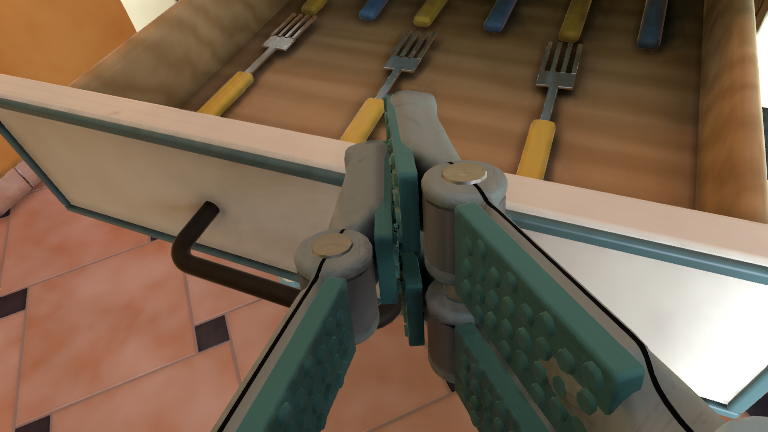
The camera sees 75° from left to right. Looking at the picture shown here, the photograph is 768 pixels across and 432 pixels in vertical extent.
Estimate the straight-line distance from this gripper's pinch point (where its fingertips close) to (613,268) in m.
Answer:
0.092

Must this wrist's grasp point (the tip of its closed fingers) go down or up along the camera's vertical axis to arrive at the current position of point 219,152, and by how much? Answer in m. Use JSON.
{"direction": "up", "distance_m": 0.021}

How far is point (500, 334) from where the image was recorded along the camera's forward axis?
0.245ft

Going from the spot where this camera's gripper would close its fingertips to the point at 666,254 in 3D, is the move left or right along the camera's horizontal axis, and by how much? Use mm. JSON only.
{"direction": "right", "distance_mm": 85}

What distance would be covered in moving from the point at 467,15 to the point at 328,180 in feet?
0.939

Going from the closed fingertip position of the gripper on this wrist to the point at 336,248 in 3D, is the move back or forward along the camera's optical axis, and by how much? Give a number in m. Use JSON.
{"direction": "back", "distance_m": 0.037}

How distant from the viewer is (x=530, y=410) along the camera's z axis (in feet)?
0.253

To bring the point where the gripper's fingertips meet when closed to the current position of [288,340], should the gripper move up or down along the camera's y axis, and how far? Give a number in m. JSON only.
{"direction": "down", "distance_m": 0.024}

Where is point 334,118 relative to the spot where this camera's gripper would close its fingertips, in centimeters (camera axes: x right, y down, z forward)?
(-3.7, -6.2, 21.8)

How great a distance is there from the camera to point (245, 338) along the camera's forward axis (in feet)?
3.368

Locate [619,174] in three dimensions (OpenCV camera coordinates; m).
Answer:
(0.133, -0.023, 0.285)

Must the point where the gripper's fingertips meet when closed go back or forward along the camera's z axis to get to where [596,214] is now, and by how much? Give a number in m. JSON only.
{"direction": "forward", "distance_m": 0.036}

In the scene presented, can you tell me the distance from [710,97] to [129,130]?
31.1 cm

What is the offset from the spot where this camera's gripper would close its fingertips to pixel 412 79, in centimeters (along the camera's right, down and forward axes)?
(1.8, -9.5, 23.8)

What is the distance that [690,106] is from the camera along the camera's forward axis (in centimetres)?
31.6

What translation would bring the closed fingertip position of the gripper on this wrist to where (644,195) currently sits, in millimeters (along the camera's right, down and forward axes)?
(139, -6, 143)

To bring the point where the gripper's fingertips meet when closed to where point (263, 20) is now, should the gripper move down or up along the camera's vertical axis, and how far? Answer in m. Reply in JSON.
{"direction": "up", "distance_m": 0.168}

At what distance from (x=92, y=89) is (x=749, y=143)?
0.350 meters

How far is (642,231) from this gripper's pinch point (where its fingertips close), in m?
0.085

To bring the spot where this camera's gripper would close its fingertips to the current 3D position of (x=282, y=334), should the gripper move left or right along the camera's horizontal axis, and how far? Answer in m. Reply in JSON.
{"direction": "left", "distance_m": 0.018}
